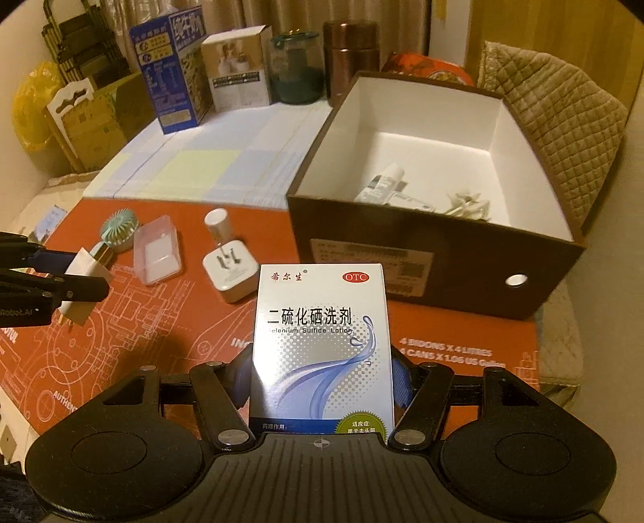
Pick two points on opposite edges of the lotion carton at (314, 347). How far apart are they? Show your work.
Physical size ~ 5.7 cm
Opposite edges: (253, 344), (391, 352)
Size in pixels = sqrt((391 - 253)**2 + (352 - 344)**2) = 138 px
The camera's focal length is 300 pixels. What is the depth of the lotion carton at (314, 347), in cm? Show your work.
Distance = focal length * physical size / size in pixels = 300 * 5.7 / 138 = 12.4 cm
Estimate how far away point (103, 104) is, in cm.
85.7
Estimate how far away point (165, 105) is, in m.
0.513
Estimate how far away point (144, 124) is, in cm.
109.1
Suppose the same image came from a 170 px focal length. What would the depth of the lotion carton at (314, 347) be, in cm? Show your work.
Distance = focal length * physical size / size in pixels = 170 * 5.7 / 138 = 7.0 cm
